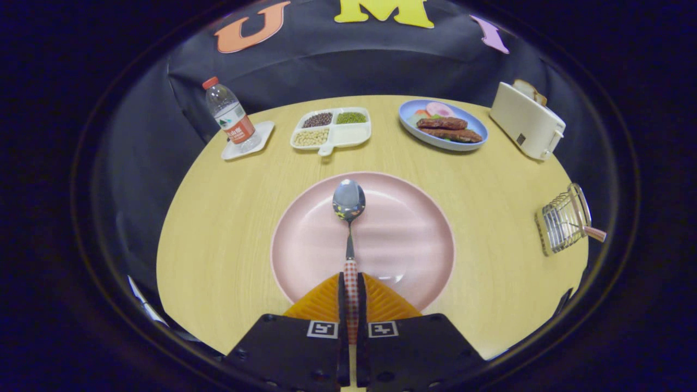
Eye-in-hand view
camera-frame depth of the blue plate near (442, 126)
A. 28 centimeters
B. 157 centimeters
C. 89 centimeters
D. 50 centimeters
A

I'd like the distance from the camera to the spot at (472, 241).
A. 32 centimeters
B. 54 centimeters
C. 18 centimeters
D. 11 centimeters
C

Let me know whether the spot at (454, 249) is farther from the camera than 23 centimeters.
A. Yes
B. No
B

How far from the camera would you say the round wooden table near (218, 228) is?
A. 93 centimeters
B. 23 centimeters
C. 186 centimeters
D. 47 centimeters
B

